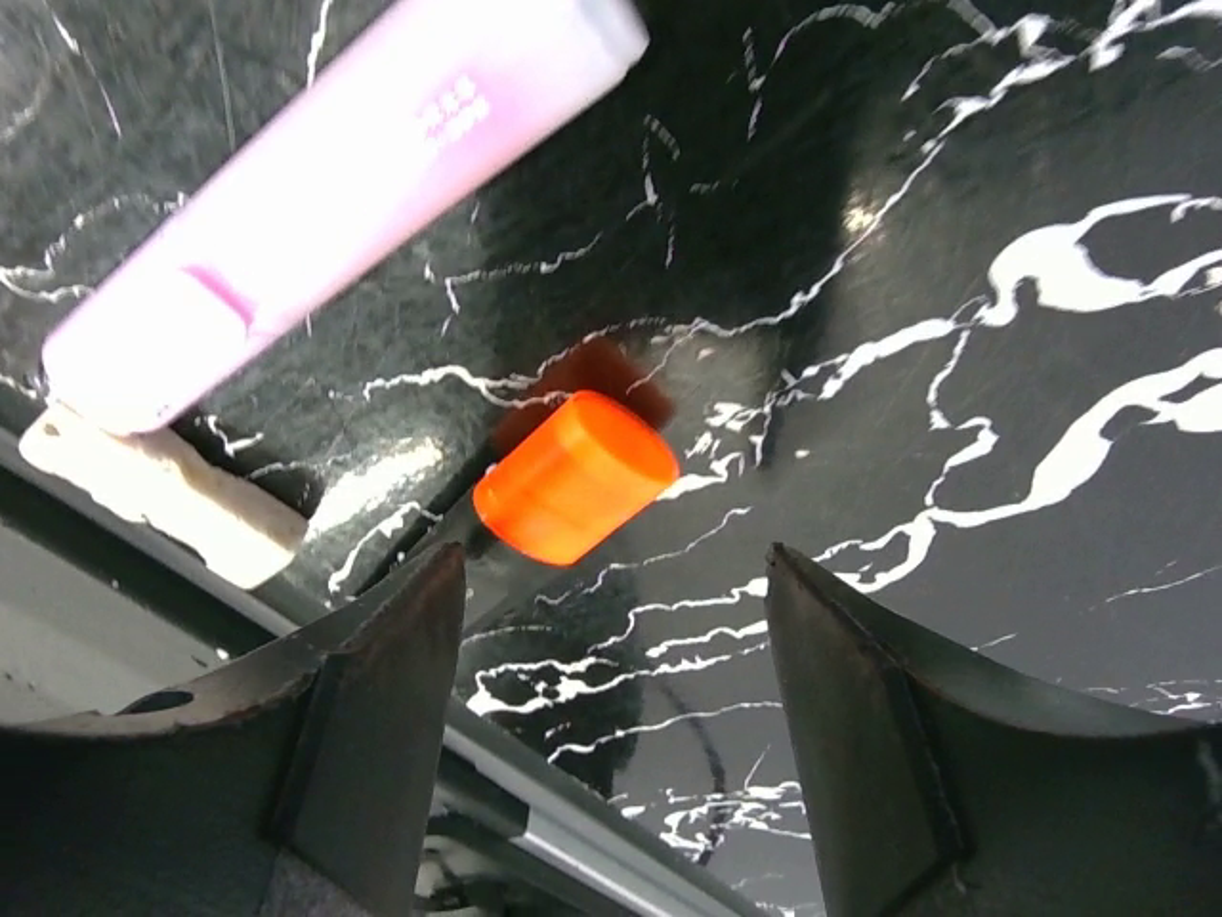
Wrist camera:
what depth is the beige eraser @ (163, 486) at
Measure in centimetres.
It's roughly 15.2 centimetres from the lens.
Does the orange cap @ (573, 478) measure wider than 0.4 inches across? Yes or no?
Yes.
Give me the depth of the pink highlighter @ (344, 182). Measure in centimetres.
That's 10.4 centimetres.
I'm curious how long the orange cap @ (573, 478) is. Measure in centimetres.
Around 3.5 centimetres, longest side.
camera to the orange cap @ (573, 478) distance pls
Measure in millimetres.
The depth is 132 millimetres.
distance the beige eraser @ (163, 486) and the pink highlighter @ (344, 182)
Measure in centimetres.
Close to 8.5 centimetres.
